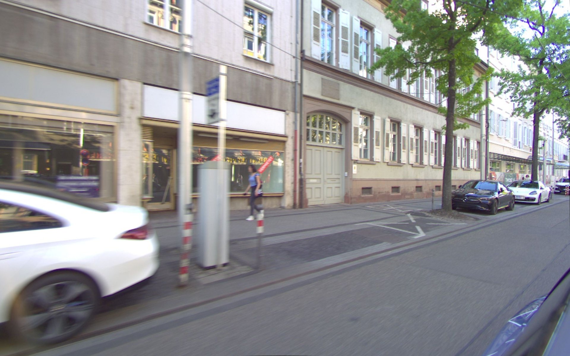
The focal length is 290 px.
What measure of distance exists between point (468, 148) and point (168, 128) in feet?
80.3

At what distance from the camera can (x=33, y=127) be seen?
692cm

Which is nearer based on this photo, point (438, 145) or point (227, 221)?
point (227, 221)

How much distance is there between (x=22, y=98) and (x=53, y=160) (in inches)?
358

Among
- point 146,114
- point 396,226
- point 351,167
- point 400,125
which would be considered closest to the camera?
point 146,114

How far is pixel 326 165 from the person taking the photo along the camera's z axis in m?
13.8

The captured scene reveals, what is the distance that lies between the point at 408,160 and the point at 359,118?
530cm

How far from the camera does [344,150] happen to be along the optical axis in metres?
14.5

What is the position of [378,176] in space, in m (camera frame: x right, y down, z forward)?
(5.20, 0.08, 15.84)

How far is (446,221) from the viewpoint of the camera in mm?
10076

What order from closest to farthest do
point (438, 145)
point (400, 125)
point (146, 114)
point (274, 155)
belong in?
1. point (146, 114)
2. point (274, 155)
3. point (400, 125)
4. point (438, 145)

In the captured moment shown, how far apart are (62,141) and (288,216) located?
12.2 m

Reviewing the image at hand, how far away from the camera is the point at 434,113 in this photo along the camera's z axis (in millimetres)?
20202

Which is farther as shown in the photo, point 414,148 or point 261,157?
point 414,148

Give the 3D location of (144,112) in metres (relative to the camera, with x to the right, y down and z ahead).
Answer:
(-3.88, -1.70, 8.35)

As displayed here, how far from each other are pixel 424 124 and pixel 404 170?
3957 millimetres

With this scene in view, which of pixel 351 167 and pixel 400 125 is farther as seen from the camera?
pixel 400 125

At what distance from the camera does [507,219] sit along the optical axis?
422 inches

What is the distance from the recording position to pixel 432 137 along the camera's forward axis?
1986cm

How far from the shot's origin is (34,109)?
6.82 meters

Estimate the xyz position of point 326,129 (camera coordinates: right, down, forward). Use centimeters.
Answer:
(211, -203, 1370)

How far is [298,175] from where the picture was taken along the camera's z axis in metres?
12.1

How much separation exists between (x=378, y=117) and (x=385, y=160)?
2.30m
